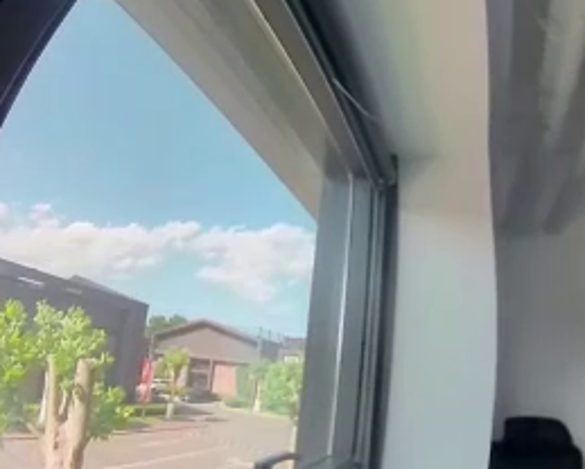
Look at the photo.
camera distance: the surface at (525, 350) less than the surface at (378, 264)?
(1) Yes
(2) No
(2) No
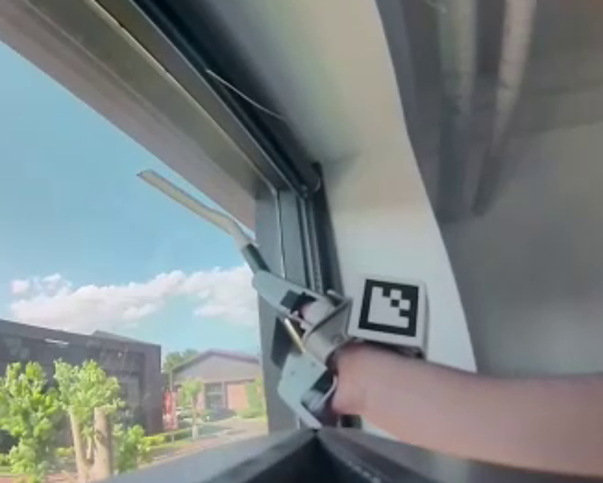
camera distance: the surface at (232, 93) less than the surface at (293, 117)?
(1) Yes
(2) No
(1) Yes
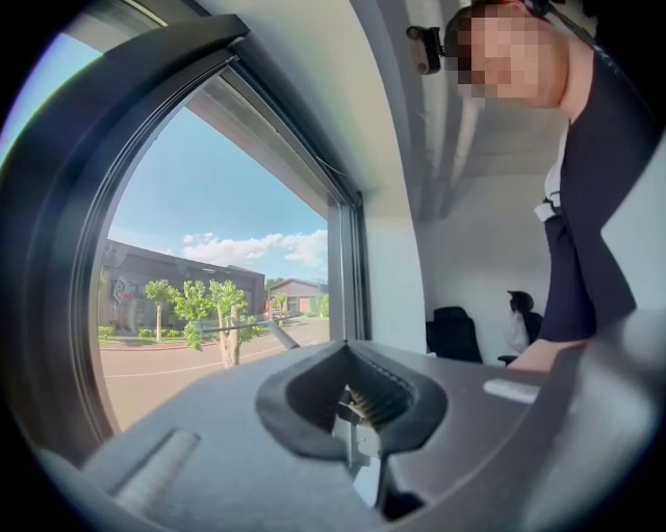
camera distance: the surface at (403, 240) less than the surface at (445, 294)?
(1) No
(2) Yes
(2) Yes
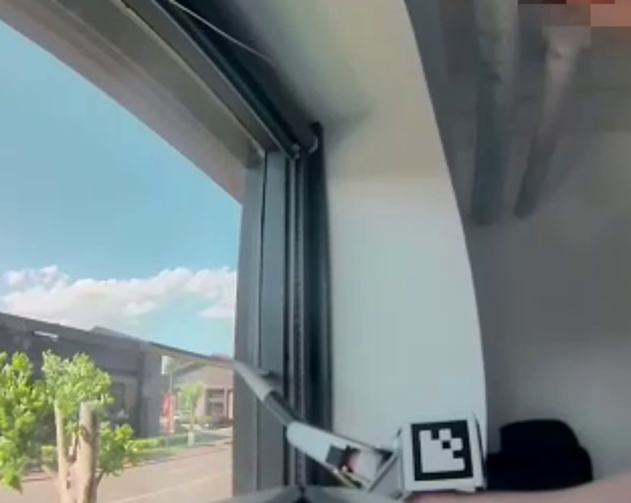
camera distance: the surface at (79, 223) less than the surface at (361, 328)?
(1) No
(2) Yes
(2) Yes
